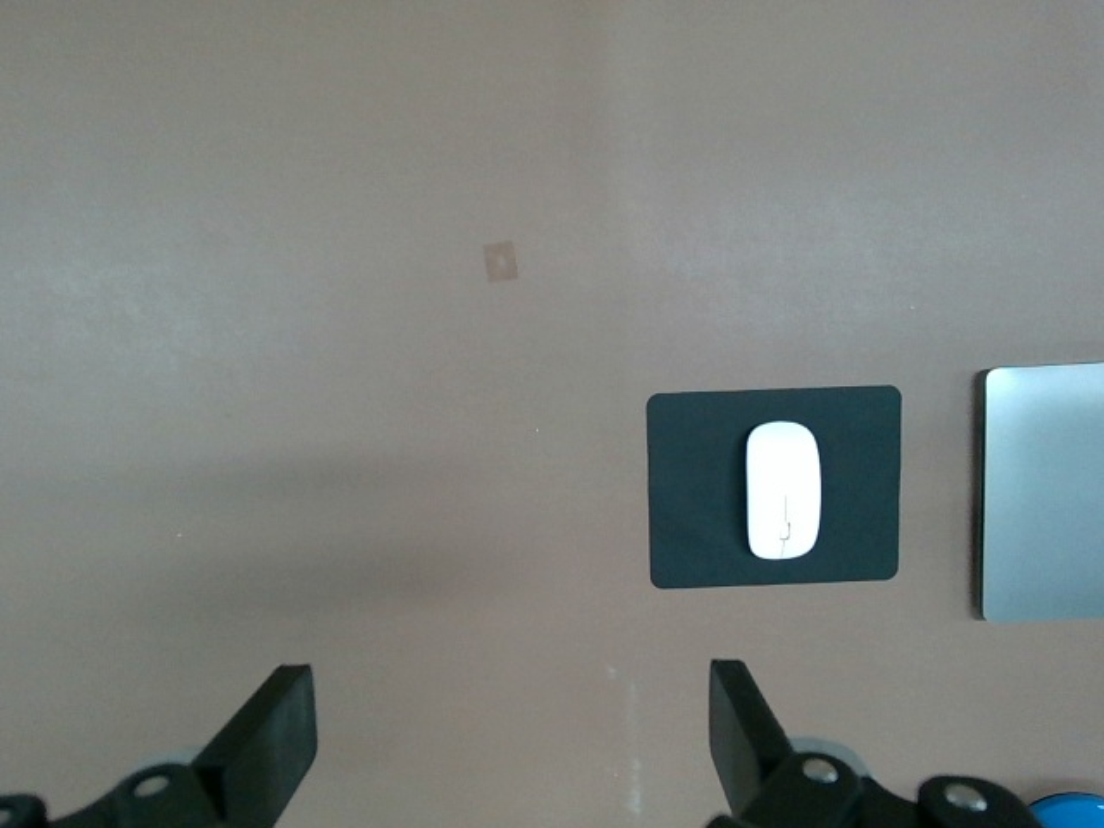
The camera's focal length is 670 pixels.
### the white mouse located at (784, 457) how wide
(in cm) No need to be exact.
6cm

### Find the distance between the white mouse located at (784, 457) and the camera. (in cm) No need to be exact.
53cm

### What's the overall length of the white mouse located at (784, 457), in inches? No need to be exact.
4in

